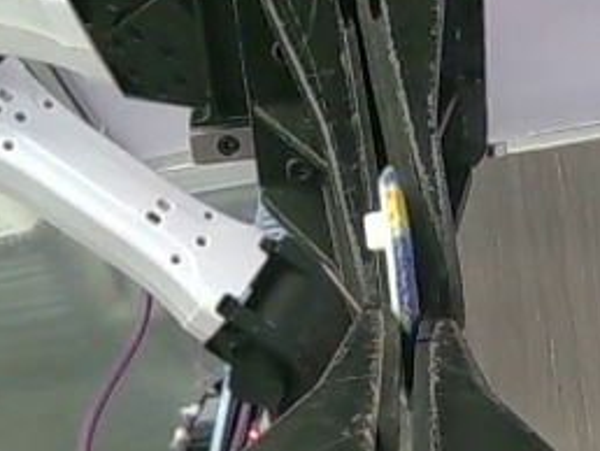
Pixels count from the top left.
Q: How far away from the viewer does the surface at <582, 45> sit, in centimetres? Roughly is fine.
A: 76
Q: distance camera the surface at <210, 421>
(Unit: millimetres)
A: 680
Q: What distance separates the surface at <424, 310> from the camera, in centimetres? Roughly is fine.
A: 17
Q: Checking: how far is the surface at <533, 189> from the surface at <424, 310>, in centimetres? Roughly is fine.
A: 58
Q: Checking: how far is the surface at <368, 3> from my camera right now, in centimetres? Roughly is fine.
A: 20
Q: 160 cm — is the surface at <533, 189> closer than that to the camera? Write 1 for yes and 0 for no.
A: 1
